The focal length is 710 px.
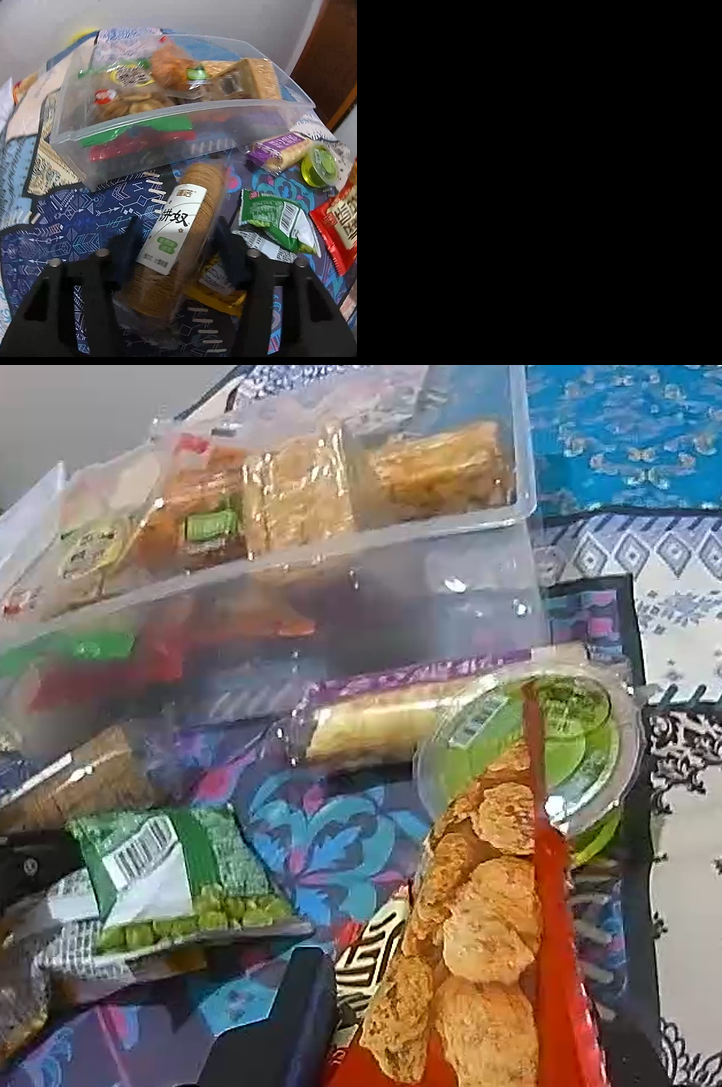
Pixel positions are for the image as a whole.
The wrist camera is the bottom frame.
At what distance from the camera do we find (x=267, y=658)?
0.841 feet

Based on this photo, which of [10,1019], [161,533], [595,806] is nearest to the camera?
[595,806]

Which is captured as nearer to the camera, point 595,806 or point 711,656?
point 595,806

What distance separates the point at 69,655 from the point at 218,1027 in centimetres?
16.3

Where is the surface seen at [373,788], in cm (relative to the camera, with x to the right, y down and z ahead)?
(0.4, 2.0, 22.6)

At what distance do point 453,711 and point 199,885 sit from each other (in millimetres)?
85

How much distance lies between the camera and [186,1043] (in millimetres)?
172

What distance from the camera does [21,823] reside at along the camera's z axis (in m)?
0.230

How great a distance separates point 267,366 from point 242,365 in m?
0.081

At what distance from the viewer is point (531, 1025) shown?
79 mm

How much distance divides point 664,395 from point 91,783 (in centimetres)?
41.3

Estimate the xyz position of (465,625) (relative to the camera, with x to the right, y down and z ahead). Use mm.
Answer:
(34, -33, 231)

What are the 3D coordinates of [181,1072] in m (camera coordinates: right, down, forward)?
(-0.048, 0.088, 0.165)

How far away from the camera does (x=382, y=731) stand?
0.702 feet

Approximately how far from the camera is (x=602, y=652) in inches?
9.75

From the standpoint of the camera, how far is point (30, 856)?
20.3cm

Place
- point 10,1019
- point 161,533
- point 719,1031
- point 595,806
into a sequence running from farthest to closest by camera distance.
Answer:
point 161,533 → point 10,1019 → point 595,806 → point 719,1031

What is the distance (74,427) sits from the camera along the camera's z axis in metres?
1.498

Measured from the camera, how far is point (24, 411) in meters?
1.475

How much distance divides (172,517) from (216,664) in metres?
0.078

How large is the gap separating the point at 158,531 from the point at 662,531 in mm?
213

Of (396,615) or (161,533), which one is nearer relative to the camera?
(396,615)

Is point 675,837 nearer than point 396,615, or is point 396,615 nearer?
point 675,837
